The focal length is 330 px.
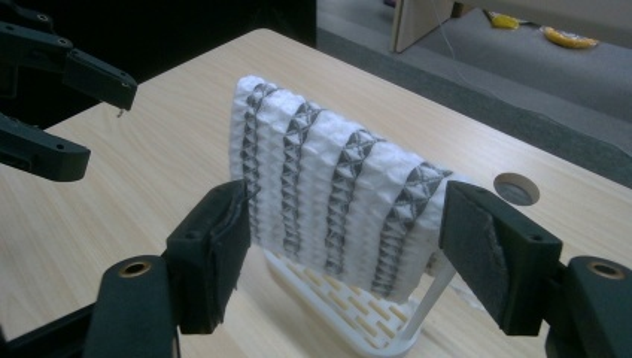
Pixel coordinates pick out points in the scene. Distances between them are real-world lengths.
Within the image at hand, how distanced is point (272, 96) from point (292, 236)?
100mm

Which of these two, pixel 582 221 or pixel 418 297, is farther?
pixel 582 221

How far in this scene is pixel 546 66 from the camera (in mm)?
1637

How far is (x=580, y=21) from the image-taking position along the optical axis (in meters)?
1.188

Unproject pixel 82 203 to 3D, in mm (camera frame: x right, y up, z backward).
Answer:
(-276, -29, -381)

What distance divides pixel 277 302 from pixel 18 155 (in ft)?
0.728

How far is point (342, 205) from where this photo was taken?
0.177 m

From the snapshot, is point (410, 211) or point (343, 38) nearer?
point (410, 211)

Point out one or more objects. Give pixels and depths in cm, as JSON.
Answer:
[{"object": "white plastic rack", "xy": [373, 316], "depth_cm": 27.8}]

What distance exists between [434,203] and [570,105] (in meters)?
1.743

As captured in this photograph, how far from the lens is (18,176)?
0.411 meters

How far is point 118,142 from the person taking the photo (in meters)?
0.448

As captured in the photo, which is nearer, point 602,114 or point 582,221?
point 582,221

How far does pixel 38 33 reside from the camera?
0.623 ft

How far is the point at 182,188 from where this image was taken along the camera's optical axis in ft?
1.283

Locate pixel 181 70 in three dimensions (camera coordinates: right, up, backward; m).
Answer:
(-0.234, 0.188, -0.563)

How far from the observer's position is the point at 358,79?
527mm

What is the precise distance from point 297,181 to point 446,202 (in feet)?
0.332
